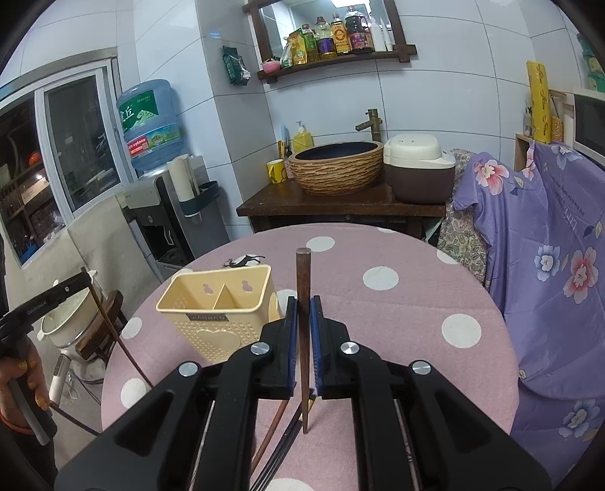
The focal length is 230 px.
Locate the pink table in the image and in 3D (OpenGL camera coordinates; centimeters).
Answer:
[397,302], at (16.3, -10.0, -36.8)

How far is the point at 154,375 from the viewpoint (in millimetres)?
305

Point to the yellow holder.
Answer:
(215, 302)

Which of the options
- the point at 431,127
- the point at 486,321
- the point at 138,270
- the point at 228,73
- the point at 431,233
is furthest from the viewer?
the point at 138,270

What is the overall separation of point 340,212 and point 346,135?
20.34 inches

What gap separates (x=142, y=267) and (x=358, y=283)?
1074mm

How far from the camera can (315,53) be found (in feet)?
2.575

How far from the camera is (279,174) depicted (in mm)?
1101

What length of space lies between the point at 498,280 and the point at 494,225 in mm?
174

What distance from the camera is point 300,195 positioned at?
0.903 meters

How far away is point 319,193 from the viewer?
829 millimetres

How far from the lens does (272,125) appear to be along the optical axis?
3.715 ft

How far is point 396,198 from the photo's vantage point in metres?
0.704

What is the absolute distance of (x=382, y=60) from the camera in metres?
0.758

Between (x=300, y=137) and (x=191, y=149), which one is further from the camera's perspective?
(x=300, y=137)

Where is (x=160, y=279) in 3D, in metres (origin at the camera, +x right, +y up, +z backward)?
(-0.771, -0.190, -1.079)

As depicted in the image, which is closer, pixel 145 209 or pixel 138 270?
pixel 145 209

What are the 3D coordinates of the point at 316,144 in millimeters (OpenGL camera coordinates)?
(70, 514, -1119)

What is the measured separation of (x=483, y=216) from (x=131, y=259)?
4.701 feet
